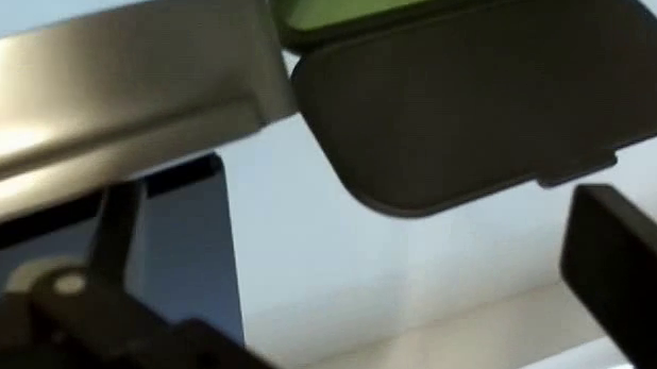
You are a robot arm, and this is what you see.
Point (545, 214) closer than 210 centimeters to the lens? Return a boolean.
True

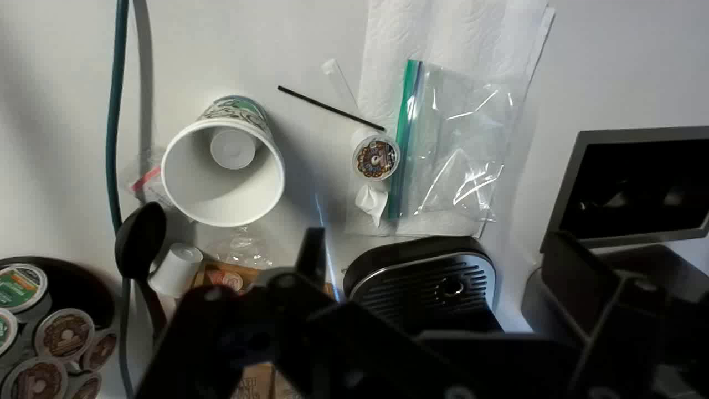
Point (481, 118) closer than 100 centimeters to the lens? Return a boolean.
True

